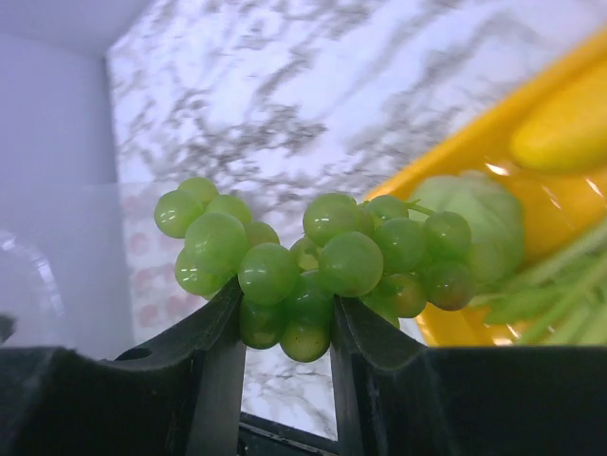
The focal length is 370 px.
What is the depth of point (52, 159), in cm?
75.0
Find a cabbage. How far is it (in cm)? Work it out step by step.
Pixel: (491, 211)
Edges: (444, 176), (518, 264)
Apparent size = sqrt((518 - 444)^2 + (264 - 176)^2) = 115 px
Real size ≈ 8.4 cm
Depth = focal length * real size / apparent size = 370 * 8.4 / 115 = 27.0 cm
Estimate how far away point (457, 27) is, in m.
0.338
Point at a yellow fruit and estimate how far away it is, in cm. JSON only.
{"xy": [561, 138], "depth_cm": 24.2}
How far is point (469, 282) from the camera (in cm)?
14.3
